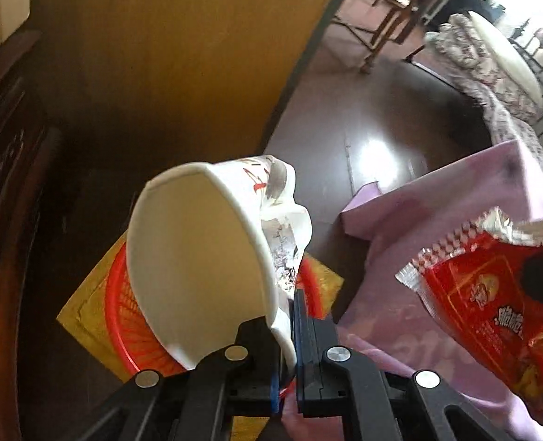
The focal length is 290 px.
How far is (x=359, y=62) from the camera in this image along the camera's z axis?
4.272ft

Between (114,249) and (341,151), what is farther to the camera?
(341,151)

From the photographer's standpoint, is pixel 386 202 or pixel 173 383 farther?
pixel 386 202

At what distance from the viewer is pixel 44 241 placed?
0.511 metres

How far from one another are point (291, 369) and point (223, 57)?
0.438 metres

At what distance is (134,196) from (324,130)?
26.01 inches

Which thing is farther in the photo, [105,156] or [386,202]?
[386,202]

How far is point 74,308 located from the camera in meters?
0.356

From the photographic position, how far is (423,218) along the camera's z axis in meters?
0.623

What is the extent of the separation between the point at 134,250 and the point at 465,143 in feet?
5.736

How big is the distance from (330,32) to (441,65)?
66.4 cm

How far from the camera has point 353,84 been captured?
1177 millimetres

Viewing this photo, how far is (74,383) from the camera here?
0.424 m

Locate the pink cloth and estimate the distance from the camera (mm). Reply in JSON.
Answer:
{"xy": [463, 197], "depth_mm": 476}

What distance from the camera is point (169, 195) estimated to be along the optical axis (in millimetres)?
89

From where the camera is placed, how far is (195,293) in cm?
10.3

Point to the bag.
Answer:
(501, 314)

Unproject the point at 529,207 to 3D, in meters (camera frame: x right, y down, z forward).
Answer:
(0.355, -0.021, 0.277)

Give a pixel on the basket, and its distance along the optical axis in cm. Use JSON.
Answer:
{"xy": [123, 319], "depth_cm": 24.4}

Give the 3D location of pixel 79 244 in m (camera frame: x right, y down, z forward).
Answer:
(-0.435, 0.053, 0.543)
